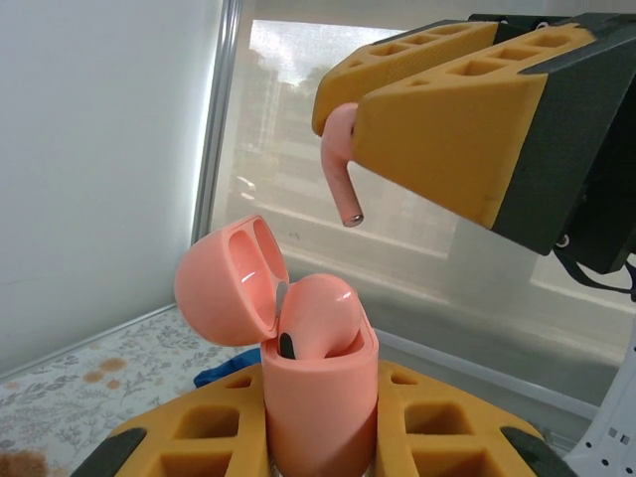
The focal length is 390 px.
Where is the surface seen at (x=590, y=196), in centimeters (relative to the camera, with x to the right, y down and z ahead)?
(8.5, -1.3, 11.9)

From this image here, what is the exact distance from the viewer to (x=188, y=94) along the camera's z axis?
81.9 centimetres

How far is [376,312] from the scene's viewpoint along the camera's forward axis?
867 millimetres

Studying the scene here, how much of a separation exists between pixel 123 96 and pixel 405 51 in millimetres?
707

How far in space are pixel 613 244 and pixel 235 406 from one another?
0.12m

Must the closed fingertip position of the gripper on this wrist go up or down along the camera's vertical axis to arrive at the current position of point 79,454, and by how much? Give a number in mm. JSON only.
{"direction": "down", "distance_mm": 237}

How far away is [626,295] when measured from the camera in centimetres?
68.9

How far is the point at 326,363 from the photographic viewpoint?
6.2 cm

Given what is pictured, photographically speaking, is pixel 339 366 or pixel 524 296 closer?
pixel 339 366

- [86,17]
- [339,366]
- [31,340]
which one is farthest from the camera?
[31,340]

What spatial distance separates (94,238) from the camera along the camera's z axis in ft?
2.34

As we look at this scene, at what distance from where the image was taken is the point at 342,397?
0.206 ft

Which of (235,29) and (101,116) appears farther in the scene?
(235,29)

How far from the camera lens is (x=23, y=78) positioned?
1.769ft

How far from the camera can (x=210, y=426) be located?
7.3cm

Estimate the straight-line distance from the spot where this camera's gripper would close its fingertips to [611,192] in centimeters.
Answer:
10.1

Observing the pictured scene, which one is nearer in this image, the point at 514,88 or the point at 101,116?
the point at 514,88

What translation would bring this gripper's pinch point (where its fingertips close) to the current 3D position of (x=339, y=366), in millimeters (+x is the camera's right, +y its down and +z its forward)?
(2, -15, -32)

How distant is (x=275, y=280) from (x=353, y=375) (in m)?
0.03

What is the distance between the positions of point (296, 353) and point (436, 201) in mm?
50

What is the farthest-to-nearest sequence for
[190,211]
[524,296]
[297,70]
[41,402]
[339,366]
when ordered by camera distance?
[190,211]
[297,70]
[524,296]
[41,402]
[339,366]

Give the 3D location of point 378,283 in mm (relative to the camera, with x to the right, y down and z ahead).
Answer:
(141, 98, 857)

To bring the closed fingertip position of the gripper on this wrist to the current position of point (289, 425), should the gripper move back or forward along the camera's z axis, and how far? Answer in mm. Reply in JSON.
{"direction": "back", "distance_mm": 29}

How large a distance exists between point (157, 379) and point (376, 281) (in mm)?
471

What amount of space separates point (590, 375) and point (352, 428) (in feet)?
2.83

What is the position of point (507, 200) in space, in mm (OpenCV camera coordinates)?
(45, -9, 91)

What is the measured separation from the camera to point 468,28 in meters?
0.12
